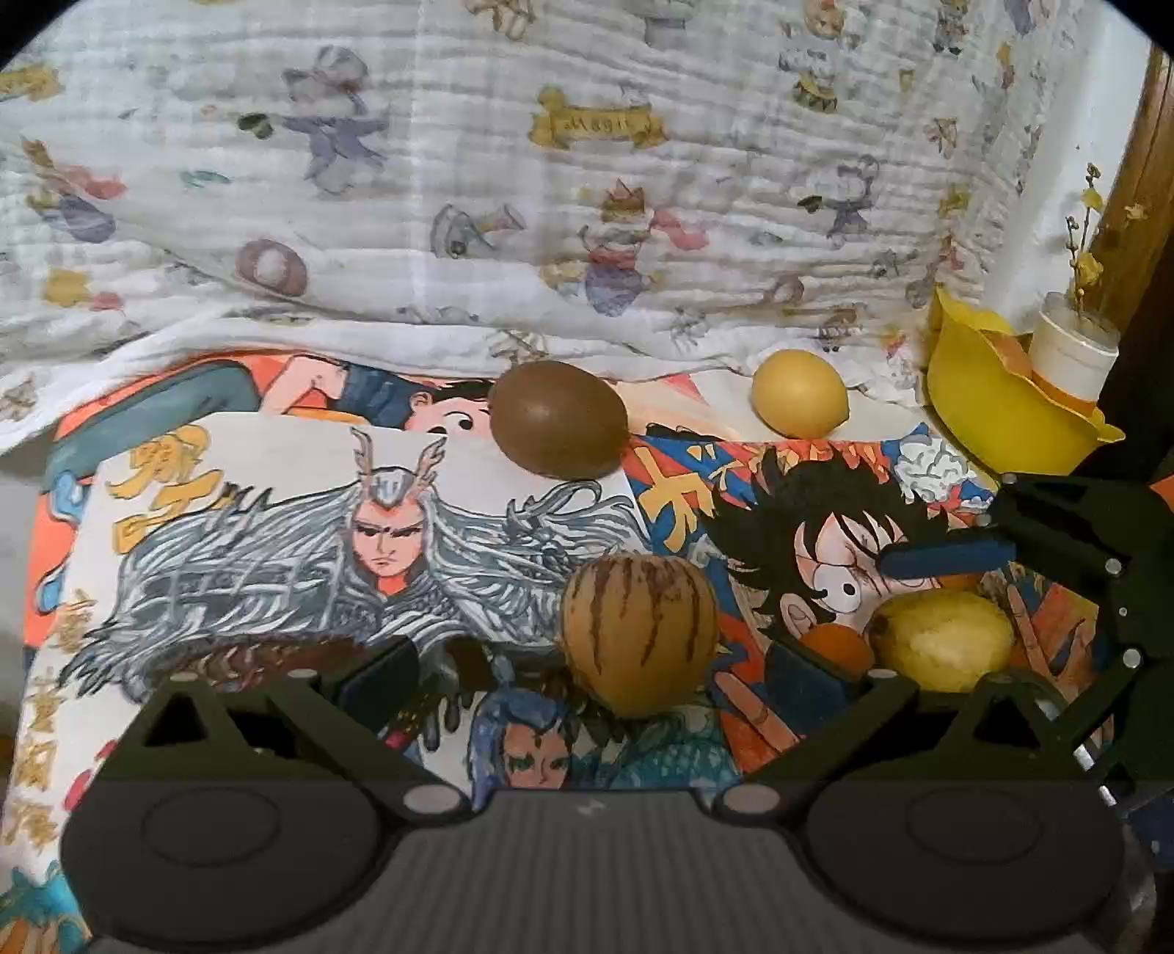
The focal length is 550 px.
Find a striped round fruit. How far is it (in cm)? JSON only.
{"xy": [637, 614], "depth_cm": 15.6}
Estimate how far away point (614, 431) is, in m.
0.24
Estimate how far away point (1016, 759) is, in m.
0.06
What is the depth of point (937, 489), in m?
0.32
